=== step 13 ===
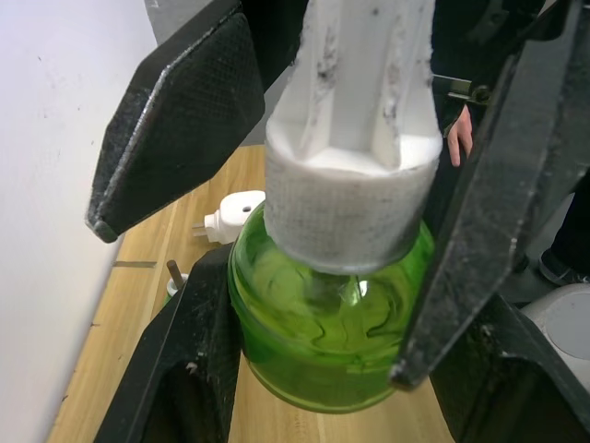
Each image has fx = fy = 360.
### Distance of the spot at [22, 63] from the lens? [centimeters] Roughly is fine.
About 29 cm

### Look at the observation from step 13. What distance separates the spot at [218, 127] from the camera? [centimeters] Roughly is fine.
About 7 cm

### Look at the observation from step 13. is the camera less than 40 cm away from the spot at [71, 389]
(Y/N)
Y

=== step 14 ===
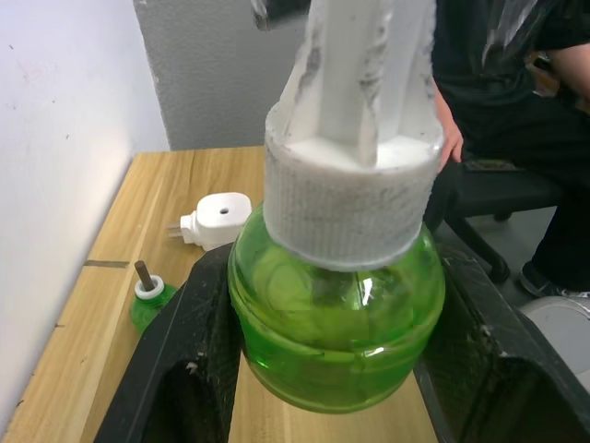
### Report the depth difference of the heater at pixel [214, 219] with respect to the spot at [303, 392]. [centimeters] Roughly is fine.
About 27 cm

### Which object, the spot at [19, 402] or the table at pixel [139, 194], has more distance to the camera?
The table at pixel [139, 194]

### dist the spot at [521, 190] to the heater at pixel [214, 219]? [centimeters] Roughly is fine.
About 82 cm

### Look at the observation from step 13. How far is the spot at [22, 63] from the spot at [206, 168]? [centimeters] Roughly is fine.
About 32 cm

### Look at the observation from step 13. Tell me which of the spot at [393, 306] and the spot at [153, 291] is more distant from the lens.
The spot at [153, 291]

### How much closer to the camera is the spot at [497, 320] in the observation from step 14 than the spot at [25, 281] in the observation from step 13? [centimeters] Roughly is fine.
20 cm

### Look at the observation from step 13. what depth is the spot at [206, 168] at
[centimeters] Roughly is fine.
About 7 cm

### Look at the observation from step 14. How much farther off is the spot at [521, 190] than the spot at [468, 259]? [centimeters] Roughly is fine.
About 79 cm

